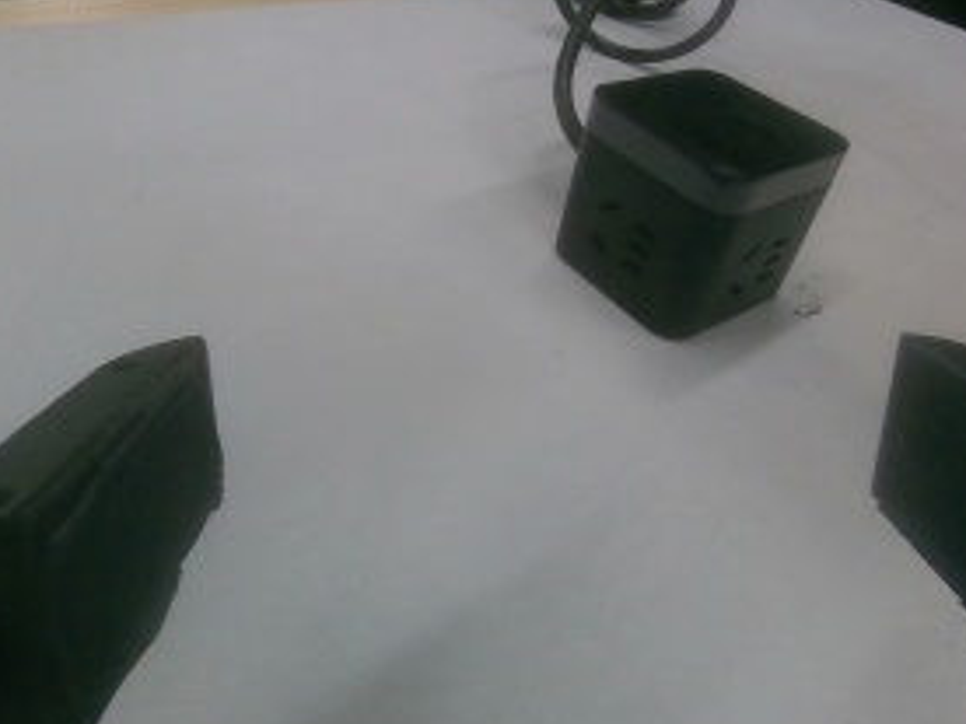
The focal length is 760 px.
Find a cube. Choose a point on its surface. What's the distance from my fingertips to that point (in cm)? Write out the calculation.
Where the fingertips would meet: at (537, 372), depth ≈ 11.4 cm
Cube: at (698, 201), depth ≈ 20.1 cm
Ahead = object depth - fingertip depth = 20.1 - 11.4 = 8.7 cm
Right of the fingertips ≈ 5.0 cm
Down from the fingertips ≈ -4.0 cm
Total distance = sqrt(ahead^2 + right^2 + down^2) = sqrt(8.7^2 + 5.0^2 + (-4.0)^2) = 10.8 cm
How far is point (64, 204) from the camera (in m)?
0.238
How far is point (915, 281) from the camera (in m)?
0.277
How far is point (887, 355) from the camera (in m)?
0.240
